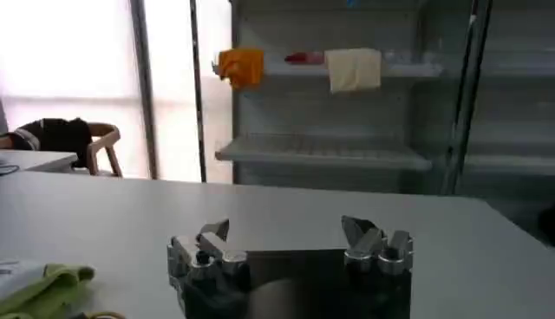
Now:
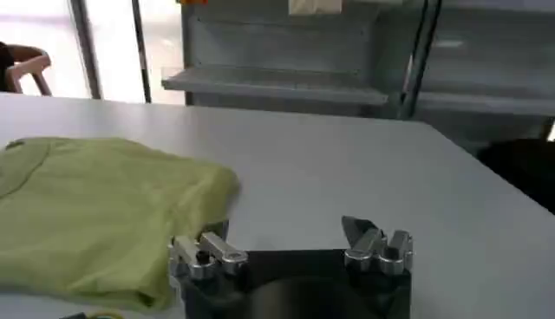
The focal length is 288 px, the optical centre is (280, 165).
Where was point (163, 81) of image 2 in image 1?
[216, 152]
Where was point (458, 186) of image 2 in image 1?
[528, 281]
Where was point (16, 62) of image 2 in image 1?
[94, 138]
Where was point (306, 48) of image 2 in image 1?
[346, 115]
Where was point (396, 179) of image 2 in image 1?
[459, 270]
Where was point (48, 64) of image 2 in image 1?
[118, 138]
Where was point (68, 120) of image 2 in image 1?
[147, 204]
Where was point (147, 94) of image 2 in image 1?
[203, 164]
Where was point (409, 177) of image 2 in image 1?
[472, 268]
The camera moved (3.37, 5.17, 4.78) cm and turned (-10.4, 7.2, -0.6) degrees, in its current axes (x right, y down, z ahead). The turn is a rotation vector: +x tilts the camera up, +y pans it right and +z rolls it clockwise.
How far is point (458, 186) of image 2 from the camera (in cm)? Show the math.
Same point in image 1: (528, 281)
Lens distortion: small
With the camera's turn undone = (528, 281) rotated by (10.4, -7.2, 0.6) degrees = (460, 218)
Shift in y = 218 − 186 = 32 px
Pixels from centre = 218 − 165 = 53 px
Depth = (focal length × move down − pixels from centre × move ahead) / shift = (288 × 5.17 − 53 × 4.78) / 32 = (1488.96 − 253.34) / 32 = 1235.62 / 32 = 38.6 cm
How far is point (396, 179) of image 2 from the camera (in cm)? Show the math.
Same point in image 1: (459, 270)
Lens distortion: small
With the camera's turn undone = (459, 270) rotated by (10.4, -7.2, 0.6) degrees = (405, 211)
Shift in y = 211 − 179 = 32 px
Pixels from centre = 211 − 165 = 46 px
Depth = (focal length × move down − pixels from centre × move ahead) / shift = (288 × 5.17 − 46 × 4.78) / 32 = (1488.96 − 219.88) / 32 = 1269.08 / 32 = 39.7 cm
